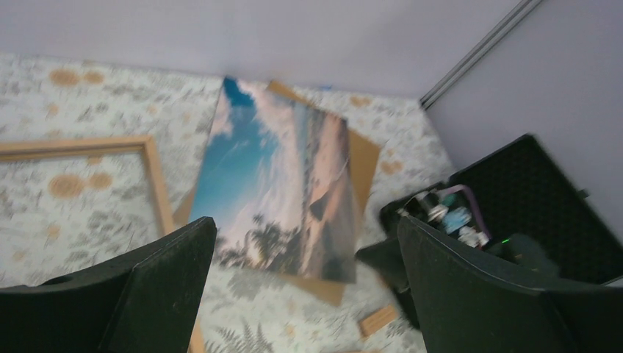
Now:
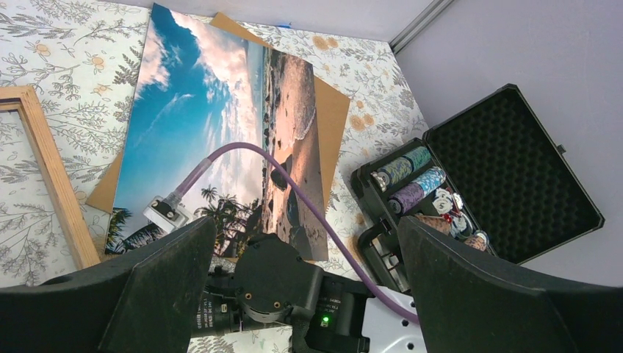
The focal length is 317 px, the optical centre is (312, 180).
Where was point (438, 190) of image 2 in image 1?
[462, 229]
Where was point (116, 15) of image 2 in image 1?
[200, 84]
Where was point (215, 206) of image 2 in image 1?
[263, 230]
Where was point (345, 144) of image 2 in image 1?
[376, 185]
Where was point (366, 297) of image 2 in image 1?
moved
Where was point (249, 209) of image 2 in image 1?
[290, 234]
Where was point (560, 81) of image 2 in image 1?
[579, 131]
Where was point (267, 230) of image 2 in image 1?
[303, 253]
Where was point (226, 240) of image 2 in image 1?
[270, 258]
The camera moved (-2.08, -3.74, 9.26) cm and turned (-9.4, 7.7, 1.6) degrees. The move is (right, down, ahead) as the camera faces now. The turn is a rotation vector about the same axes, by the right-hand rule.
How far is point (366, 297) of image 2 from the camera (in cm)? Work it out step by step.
Same point in image 1: it moved, so can't triangulate
Depth by eye: about 29.0 cm
